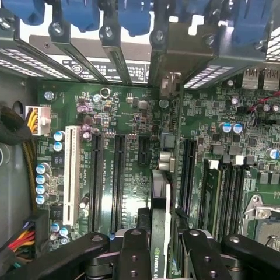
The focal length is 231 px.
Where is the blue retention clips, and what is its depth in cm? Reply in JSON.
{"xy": [132, 14], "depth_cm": 8.1}
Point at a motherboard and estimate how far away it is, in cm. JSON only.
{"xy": [132, 116], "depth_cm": 20.3}
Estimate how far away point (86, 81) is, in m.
0.19
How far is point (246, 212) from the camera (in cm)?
21.4
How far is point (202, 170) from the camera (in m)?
0.21
